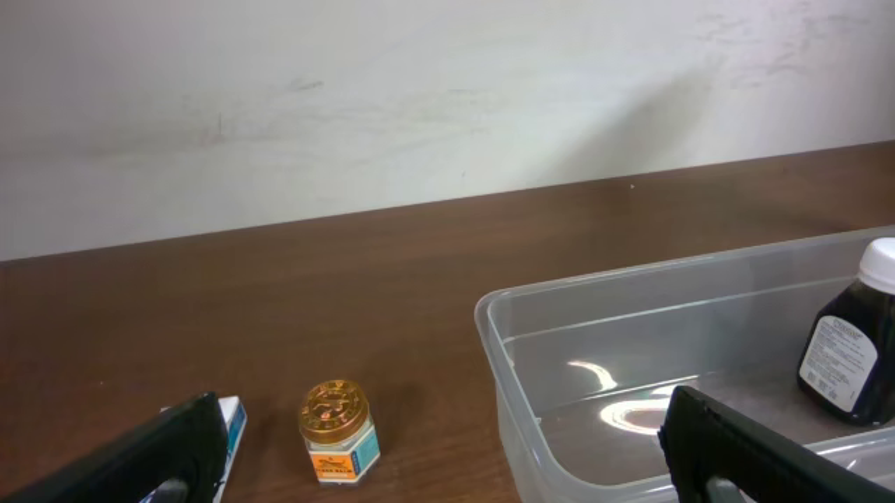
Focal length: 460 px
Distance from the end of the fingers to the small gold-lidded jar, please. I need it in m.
0.173 m
